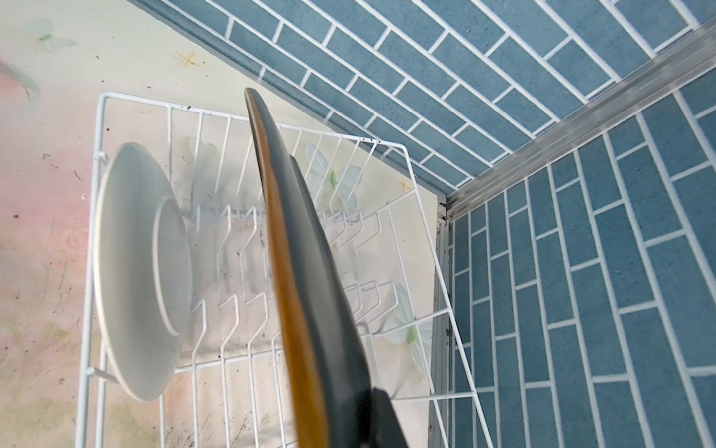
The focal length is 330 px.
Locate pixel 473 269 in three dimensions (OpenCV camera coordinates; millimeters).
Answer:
(202, 74, 601)

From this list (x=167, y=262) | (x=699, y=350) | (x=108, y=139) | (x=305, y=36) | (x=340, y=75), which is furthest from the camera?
(x=340, y=75)

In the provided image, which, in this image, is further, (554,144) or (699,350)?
(554,144)

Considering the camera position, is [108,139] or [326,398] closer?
[326,398]

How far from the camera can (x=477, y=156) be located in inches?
23.56

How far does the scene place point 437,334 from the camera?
54.9cm

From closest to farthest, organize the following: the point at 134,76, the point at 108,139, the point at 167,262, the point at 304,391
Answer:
the point at 304,391, the point at 167,262, the point at 108,139, the point at 134,76

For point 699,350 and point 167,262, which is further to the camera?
point 699,350

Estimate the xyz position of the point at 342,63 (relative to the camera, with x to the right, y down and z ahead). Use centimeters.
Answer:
(-2.4, -22.5, 49.9)

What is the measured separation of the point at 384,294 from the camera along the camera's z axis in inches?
19.33

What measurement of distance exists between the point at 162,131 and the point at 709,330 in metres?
0.598

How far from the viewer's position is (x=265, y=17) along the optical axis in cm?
46.1

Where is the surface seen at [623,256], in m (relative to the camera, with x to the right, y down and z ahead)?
(0.308, 0.034, 0.403)

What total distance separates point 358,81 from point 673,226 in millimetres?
424

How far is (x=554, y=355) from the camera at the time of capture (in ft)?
1.392

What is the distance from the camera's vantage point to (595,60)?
44.4cm

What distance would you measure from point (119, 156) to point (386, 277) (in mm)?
375

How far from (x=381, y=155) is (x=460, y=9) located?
25.4 cm

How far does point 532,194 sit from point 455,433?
0.363 m

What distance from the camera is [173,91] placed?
0.427 m

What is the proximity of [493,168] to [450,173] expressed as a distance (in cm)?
7.5

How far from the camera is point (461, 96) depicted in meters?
0.512

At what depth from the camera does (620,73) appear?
0.455 metres
